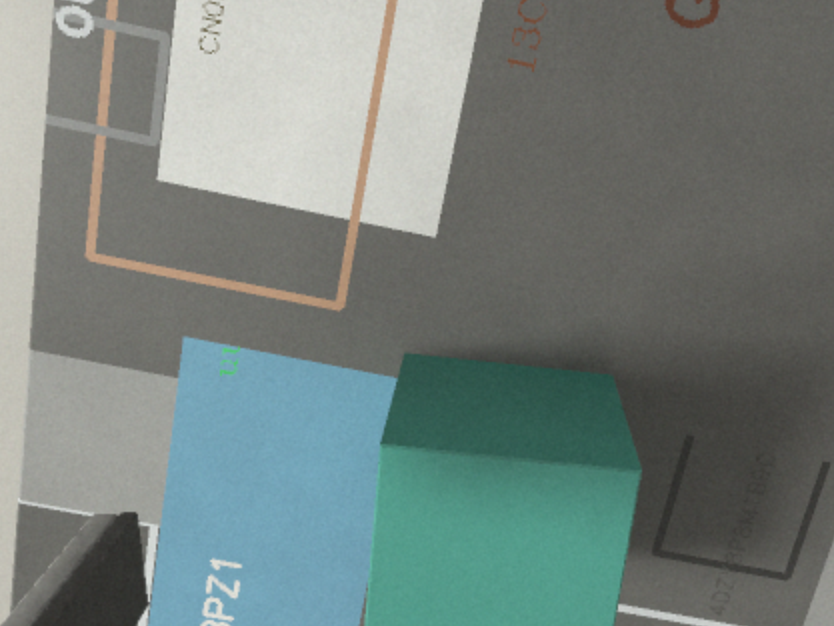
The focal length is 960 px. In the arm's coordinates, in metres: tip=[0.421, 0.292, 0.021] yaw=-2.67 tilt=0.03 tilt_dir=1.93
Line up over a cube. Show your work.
Cube: at (501, 523)
Where the gripper would land: (548, 345)
Gap right in the picture ≈ -0.010 m
Gap up in the picture ≈ -0.015 m
Picture right, in the arm's axes = (cos(yaw), sin(yaw)) = (cos(-2.67), sin(-2.67)) = (-0.891, -0.454)
Picture up, in the arm's axes = (-sin(yaw), cos(yaw)) = (0.454, -0.891)
Move = gap right × picture right + gap up × picture up = -0.010 × (-0.891, -0.454) + (-0.015) × (0.454, -0.891) = (0.002, 0.018) m
Goal = tip + move = (0.421, 0.292) + (0.002, 0.018) = (0.423, 0.310) m
Length of the move = √(0.002² + 0.018²) = 0.018 m
Lined up to begin with (within 0.02 m)? 0.018 < 0.02, so yes
